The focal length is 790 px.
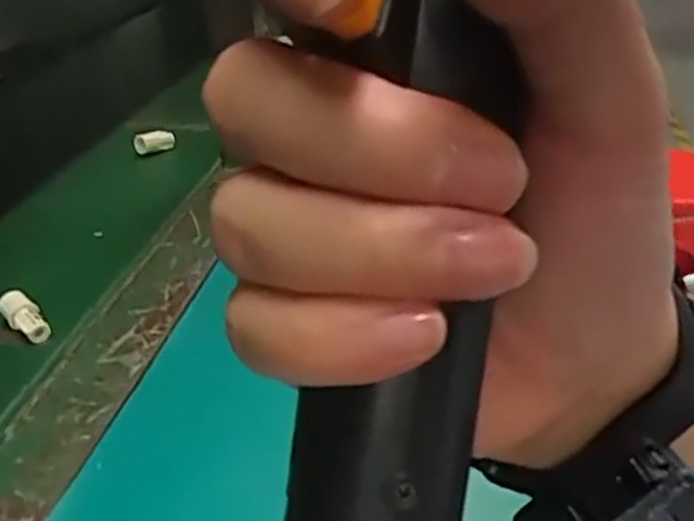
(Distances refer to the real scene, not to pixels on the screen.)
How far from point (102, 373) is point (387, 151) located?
37.6 centimetres

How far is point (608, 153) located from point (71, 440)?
34.9 cm

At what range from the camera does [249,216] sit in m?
0.131

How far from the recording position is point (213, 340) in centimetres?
47.2

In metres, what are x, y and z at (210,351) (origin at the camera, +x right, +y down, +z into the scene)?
(-0.081, 0.054, 0.465)

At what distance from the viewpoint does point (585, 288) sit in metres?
0.146

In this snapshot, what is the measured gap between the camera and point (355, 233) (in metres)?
0.122

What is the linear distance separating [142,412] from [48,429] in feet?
0.161

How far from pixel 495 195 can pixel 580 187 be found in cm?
2.3

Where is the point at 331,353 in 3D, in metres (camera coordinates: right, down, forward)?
(-0.003, 0.015, 0.125)

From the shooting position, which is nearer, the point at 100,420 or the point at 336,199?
the point at 336,199

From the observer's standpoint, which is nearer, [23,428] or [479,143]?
[479,143]

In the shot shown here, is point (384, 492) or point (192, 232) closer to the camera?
point (384, 492)

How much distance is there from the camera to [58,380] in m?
0.451

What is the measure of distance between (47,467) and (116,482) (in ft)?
0.118

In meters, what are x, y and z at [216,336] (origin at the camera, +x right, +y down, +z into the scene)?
(-0.079, 0.046, 0.475)

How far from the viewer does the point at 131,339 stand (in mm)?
481

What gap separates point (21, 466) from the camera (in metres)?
0.386

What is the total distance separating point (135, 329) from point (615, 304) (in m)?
0.386

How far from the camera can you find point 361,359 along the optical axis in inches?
4.92

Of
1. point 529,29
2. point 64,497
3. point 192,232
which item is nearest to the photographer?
point 529,29

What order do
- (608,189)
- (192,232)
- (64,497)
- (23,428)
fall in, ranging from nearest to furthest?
(608,189) → (64,497) → (23,428) → (192,232)

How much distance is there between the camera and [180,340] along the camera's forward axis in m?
0.473
